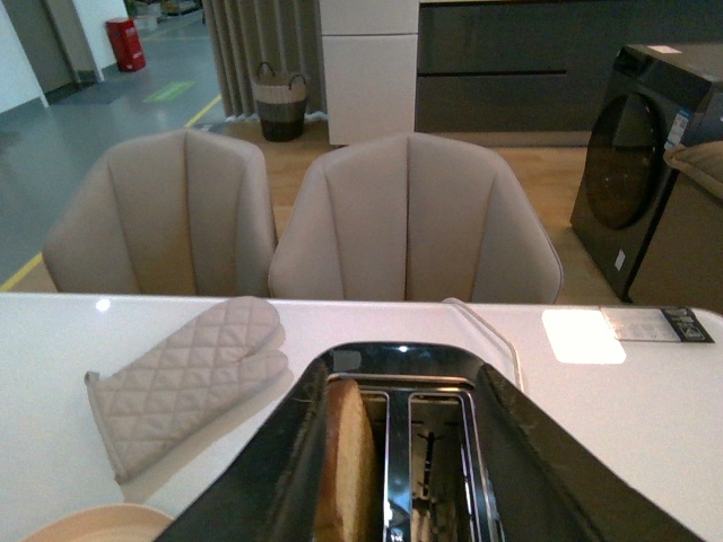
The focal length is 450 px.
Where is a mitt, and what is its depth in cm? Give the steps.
Location: (182, 379)
Edge pixels: (99, 431), (284, 333)
Span in the image = sqrt((284 - 99)^2 + (431 - 333)^2) = 209 px
Physical span: about 24.6 cm
Distance from the camera = focal length * physical span / span in the image = 450 * 24.6 / 209 = 53.0 cm
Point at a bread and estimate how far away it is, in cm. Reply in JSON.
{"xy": [345, 462], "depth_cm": 25.3}
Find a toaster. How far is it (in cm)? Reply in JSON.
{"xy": [397, 358], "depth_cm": 35.2}
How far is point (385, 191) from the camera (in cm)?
83.7
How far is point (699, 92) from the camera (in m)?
1.37
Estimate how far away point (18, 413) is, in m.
0.54
